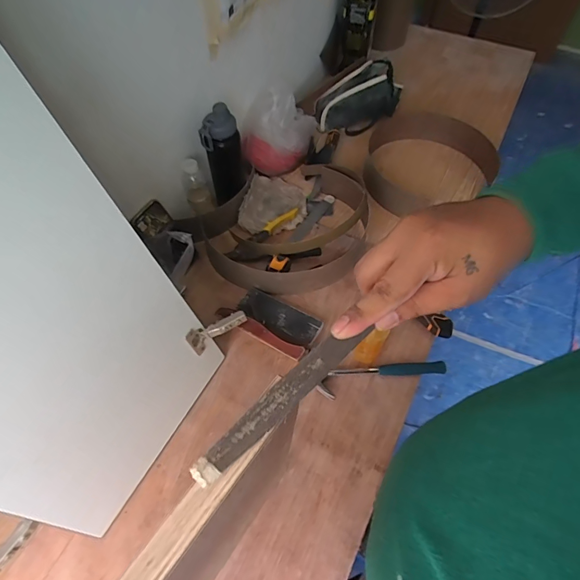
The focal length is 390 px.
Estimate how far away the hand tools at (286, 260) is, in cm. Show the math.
Opposite edges: (267, 265), (320, 256)
True size ~ 12.0 cm
Size in the image = sqrt((320 - 267)**2 + (265 - 256)**2) = 54 px
Distance = focal length * true size / size in the image = 390 * 12.0 / 54 = 86.7 cm
